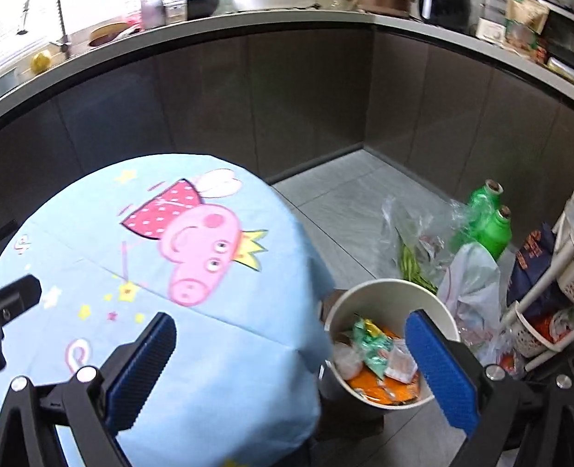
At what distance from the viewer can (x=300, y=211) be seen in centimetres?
122.4

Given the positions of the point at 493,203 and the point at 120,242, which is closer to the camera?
the point at 120,242

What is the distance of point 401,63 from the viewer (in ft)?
3.510

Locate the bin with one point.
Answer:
[383, 290]

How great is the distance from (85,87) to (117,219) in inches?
23.43

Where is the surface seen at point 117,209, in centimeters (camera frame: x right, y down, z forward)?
(-27.3, -3.8, 39.6)

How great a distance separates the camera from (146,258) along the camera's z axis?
32.5 centimetres

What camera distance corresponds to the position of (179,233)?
354 mm

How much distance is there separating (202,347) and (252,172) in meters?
1.058

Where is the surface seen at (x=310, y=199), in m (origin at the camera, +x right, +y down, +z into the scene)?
(0.107, -0.154, 1.279)

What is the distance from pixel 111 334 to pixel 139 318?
0.039 metres

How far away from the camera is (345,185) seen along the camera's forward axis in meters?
1.347

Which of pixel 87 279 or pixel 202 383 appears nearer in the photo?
pixel 202 383

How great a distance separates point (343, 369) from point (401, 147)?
1272 mm

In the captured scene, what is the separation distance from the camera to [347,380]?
0.370 metres

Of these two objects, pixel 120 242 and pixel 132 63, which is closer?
pixel 120 242

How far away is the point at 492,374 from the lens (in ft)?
0.194

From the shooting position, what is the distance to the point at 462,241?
0.780 metres
